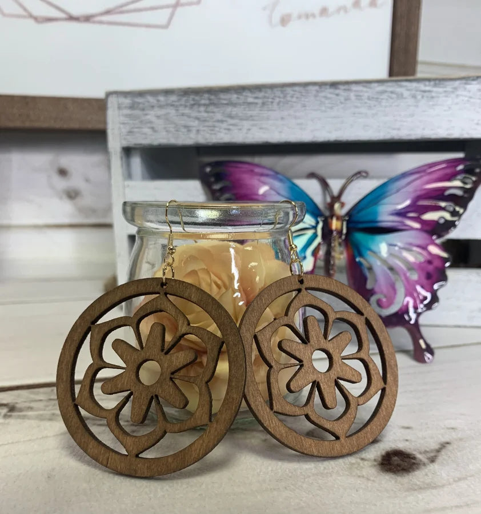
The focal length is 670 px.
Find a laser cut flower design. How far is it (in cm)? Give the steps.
Location: (164, 380)
Edge pixels: (114, 434), (184, 314)
Size in pixels = sqrt((184 - 114)^2 + (434 - 314)^2) = 139 px
Real size: about 4.5 cm
Distance from the camera = focal length * real size / size in pixels = 670 * 4.5 / 139 = 21.7 cm
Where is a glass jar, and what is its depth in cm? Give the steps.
Location: (214, 268)
Edge pixels: (209, 203), (238, 417)
Size in pixels = sqrt((238 - 209)^2 + (417 - 203)^2) = 216 px
Real size: about 7.6 cm
Distance from the camera = focal length * real size / size in pixels = 670 * 7.6 / 216 = 23.6 cm
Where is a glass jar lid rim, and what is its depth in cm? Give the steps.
Location: (216, 205)
Edge pixels: (124, 203), (304, 205)
Size in pixels = sqrt((304 - 124)^2 + (205 - 203)^2) = 180 px
Real size: about 6.1 cm
Distance from the camera = focal length * real size / size in pixels = 670 * 6.1 / 180 = 22.7 cm
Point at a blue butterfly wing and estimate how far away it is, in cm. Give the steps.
Location: (265, 190)
Edge pixels: (208, 163), (320, 238)
Size in pixels = sqrt((320 - 208)^2 + (238 - 163)^2) = 135 px
Real size: about 6.7 cm
Distance from the camera = focal length * real size / size in pixels = 670 * 6.7 / 135 = 33.3 cm
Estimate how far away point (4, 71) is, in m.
0.408
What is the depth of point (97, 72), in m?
0.418
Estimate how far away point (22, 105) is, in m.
0.407
